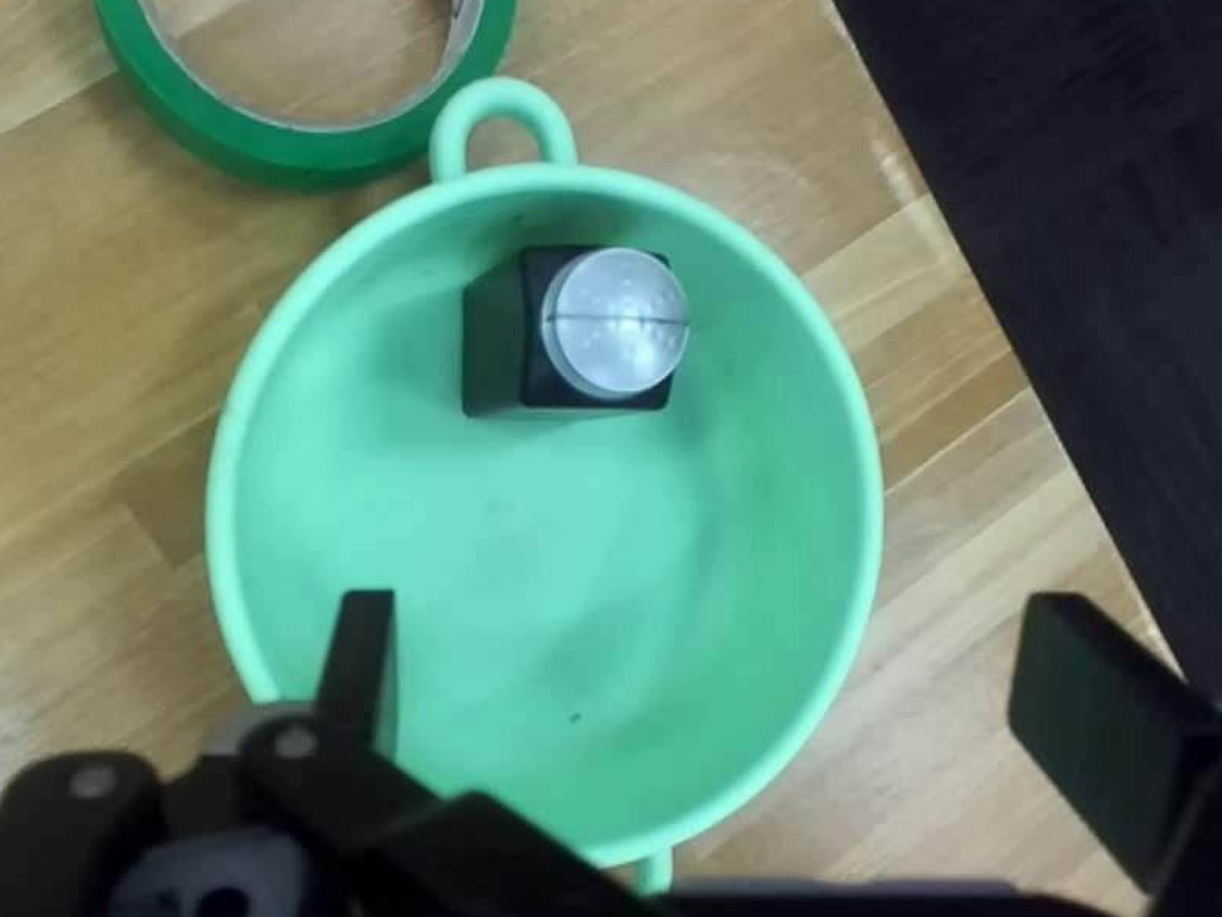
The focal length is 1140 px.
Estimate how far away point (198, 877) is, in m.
0.110
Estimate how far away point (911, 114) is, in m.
1.190
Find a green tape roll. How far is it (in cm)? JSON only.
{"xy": [291, 154], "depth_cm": 25.6}
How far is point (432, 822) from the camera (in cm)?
9.4
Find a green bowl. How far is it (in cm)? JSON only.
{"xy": [515, 552], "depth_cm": 29.8}
